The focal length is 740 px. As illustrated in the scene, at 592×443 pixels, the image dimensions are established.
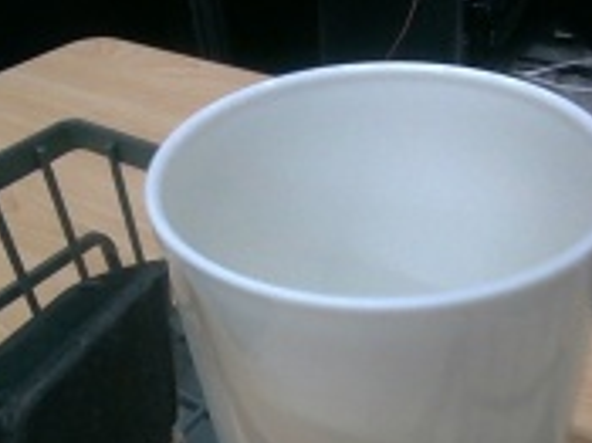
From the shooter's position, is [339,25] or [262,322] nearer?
[262,322]

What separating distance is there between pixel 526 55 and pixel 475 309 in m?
2.08

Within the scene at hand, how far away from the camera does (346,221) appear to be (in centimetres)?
16.1

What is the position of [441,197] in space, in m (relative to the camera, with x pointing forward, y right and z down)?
(0.155, 0.031, -0.005)

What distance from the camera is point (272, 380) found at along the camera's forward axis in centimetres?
10.5

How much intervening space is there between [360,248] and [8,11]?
3.977 feet

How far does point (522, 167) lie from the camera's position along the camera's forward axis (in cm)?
14.0

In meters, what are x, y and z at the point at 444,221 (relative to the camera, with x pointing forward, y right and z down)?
(0.156, 0.032, 0.000)

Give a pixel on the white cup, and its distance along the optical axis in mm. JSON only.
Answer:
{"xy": [390, 356], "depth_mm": 95}

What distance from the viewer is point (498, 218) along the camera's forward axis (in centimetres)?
14.8

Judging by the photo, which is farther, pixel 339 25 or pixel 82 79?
pixel 339 25

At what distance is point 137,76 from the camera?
0.54m

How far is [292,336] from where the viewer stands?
9.7 cm

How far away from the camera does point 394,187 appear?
15.8 cm

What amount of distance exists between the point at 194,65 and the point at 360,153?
416 mm

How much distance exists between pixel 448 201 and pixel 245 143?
0.04 m

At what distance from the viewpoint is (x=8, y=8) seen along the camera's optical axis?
48.62 inches

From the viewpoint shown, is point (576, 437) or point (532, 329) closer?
point (532, 329)
